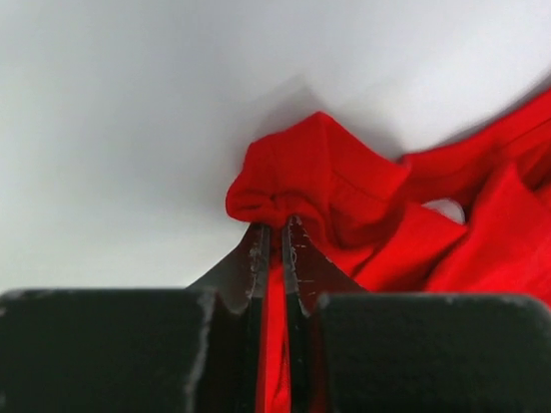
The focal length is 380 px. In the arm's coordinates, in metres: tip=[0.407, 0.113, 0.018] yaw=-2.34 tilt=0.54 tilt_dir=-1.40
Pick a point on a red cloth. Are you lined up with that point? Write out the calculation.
Red cloth: at (522, 178)
Where the gripper would land: (276, 219)
Offset right in the image ≈ 0.121 m
Offset up in the image ≈ 0.000 m
Image right, in the arm's axes = (cos(yaw), sin(yaw)) = (cos(-2.34), sin(-2.34)) = (-0.696, -0.718)
Image up, in the arm's axes = (-sin(yaw), cos(yaw)) = (0.718, -0.696)
Move = offset right × image right + offset up × image up = 0.121 × (-0.696, -0.718) + 0.000 × (0.718, -0.696) = (-0.084, -0.087) m
Goal = tip + move = (0.407, 0.113) + (-0.084, -0.087) = (0.323, 0.026) m
Distance to move = √((-0.084)² + (-0.087)²) = 0.121 m
Lined up (within 0.02 m)? 0.121 ≥ 0.02, so no
